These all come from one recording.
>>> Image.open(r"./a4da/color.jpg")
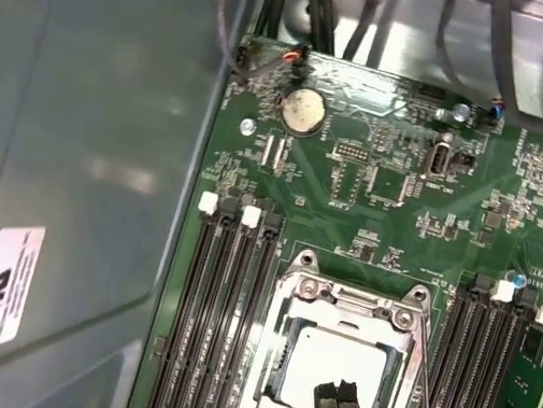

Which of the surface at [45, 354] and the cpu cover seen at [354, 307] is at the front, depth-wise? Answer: surface at [45, 354]
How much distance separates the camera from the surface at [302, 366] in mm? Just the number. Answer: 194
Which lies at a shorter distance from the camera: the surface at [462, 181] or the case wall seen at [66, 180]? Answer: case wall seen at [66, 180]
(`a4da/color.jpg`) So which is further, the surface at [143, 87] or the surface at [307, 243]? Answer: surface at [307, 243]
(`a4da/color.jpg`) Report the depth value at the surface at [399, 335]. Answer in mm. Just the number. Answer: 190
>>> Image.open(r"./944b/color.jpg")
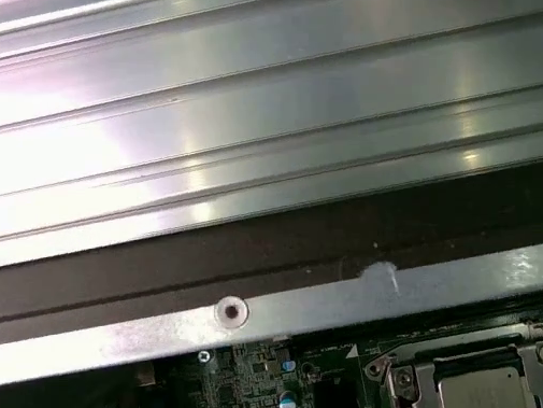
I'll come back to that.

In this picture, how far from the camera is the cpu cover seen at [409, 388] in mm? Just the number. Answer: 198
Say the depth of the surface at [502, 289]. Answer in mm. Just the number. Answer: 62
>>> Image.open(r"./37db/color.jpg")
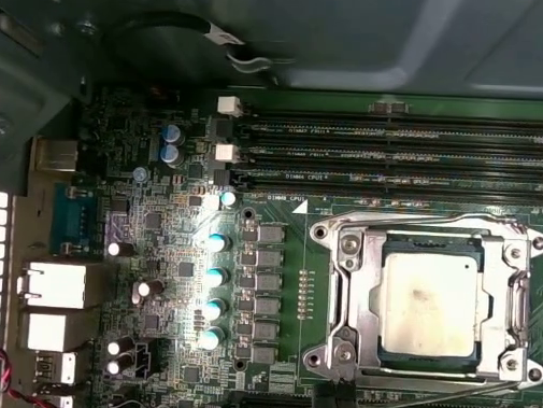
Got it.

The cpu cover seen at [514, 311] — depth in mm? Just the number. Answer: 170
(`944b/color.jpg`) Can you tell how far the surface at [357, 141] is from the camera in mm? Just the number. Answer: 236
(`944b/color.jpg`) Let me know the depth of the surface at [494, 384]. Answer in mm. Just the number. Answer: 191
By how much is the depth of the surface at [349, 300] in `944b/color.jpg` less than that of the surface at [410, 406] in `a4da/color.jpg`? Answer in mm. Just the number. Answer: 130
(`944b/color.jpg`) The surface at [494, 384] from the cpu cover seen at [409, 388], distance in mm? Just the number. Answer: 39
